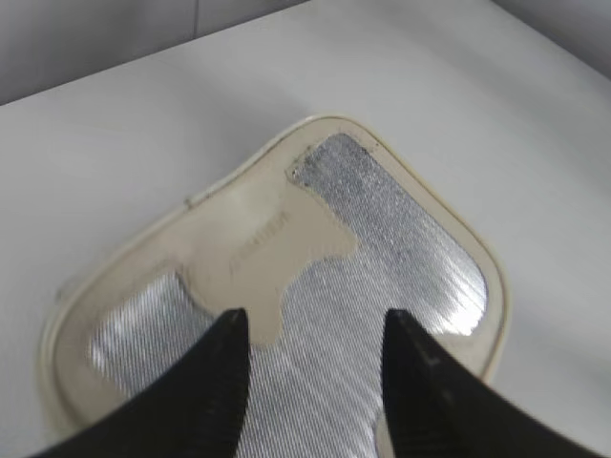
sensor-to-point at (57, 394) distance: 28.2 centimetres
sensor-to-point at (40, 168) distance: 37.4 centimetres
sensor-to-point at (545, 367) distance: 37.1 centimetres
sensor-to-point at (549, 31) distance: 66.5 centimetres
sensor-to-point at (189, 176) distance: 40.2 centimetres
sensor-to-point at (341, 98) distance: 51.0 centimetres
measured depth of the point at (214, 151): 42.6 centimetres
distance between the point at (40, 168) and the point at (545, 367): 42.7 centimetres
